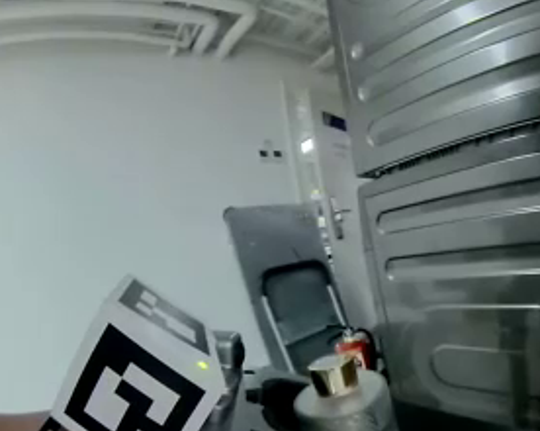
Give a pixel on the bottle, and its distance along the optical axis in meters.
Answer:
[343, 402], 0.148 meters

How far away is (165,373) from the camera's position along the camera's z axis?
0.398 ft

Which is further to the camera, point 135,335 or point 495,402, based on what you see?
point 495,402

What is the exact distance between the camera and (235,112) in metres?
2.207

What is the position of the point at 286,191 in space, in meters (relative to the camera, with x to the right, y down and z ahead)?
(0.117, -0.178, 2.271)

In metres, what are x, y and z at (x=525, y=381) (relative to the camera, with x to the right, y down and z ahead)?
(0.388, 0.249, 0.290)

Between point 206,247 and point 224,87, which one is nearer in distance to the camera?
point 206,247

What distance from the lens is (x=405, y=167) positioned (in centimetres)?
51.3

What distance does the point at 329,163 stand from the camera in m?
2.404

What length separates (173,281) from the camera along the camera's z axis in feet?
5.701

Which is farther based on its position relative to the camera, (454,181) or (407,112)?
(407,112)

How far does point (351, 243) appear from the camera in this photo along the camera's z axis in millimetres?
2321

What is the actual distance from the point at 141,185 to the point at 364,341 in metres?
1.500

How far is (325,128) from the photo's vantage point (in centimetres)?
247.6

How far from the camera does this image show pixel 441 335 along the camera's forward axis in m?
0.437

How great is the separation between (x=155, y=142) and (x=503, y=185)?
1890 millimetres

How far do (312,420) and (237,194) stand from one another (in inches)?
77.05

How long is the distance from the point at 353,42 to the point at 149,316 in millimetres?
653
